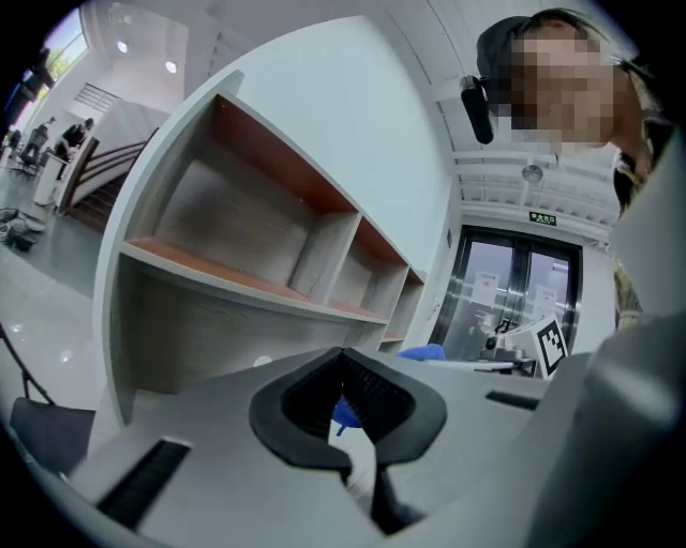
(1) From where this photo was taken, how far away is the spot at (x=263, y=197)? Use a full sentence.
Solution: From the lens, the spot at (x=263, y=197) is about 30.1 centimetres away.
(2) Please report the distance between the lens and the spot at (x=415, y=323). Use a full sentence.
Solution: The camera's distance to the spot at (x=415, y=323) comes out to 140.5 centimetres.
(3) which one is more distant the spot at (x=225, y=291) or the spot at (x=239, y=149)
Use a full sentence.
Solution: For the spot at (x=225, y=291) versus the spot at (x=239, y=149), the deeper object is the spot at (x=225, y=291).
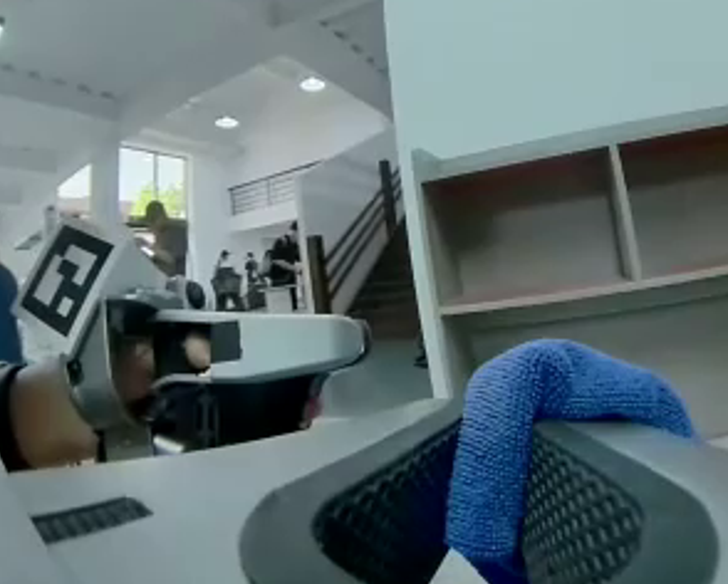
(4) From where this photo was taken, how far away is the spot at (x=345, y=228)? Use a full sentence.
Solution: From the lens, the spot at (x=345, y=228) is about 425.1 centimetres away.
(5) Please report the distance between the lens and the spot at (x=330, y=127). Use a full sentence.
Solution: The camera's distance to the spot at (x=330, y=127) comes out to 413.1 centimetres.
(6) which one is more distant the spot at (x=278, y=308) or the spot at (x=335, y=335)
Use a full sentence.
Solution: For the spot at (x=278, y=308) versus the spot at (x=335, y=335), the deeper object is the spot at (x=278, y=308).
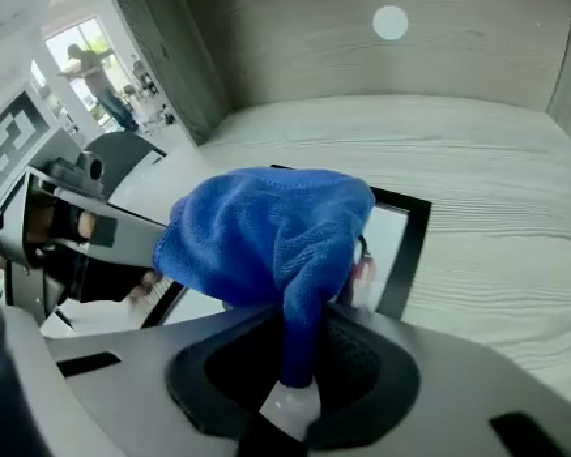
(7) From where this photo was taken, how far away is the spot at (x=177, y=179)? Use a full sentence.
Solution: From the lens, the spot at (x=177, y=179) is about 26.9 centimetres away.
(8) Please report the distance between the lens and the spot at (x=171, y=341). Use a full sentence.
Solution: The camera's distance to the spot at (x=171, y=341) comes out to 6.3 centimetres.
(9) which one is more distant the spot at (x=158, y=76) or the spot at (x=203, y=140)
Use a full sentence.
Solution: For the spot at (x=158, y=76) versus the spot at (x=203, y=140), the deeper object is the spot at (x=203, y=140).
